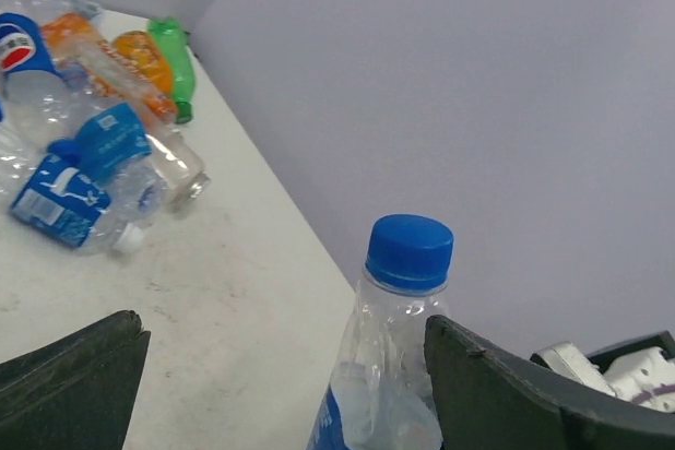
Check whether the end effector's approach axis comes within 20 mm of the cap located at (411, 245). no
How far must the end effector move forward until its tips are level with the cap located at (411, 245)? Looking down the gripper's axis, the fingertips are behind the cap located at (411, 245) by 1 in.
